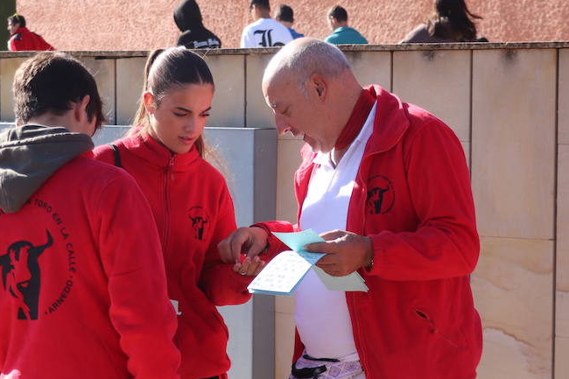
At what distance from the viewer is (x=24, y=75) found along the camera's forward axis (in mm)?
2745

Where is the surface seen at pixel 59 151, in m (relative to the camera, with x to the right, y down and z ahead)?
(-0.49, -0.08, 2.56)

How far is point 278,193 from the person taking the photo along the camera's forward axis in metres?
4.29

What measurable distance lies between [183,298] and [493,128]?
137cm

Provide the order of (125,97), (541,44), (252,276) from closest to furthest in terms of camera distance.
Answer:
(252,276) < (541,44) < (125,97)

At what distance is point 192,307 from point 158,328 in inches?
19.5

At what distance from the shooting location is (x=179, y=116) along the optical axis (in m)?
2.93

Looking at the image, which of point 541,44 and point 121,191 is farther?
point 541,44

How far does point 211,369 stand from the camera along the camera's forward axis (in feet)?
9.94

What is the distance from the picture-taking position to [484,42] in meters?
3.96

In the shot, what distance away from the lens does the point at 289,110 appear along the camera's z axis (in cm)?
294

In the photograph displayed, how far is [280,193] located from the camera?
428cm

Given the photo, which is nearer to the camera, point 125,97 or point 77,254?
point 77,254

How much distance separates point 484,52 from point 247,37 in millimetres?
4755

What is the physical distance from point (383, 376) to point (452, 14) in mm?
3829

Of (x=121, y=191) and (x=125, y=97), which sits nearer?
(x=121, y=191)

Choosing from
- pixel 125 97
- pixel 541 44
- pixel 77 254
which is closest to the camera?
pixel 77 254

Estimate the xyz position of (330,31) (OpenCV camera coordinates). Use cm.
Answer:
(39, -133, 996)

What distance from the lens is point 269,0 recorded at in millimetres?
10227

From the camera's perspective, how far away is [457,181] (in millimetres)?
2879

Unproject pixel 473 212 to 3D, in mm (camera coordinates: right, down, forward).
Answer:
(460, 56, 2878)

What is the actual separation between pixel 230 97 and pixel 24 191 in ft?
6.20

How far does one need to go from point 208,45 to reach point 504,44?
411 cm
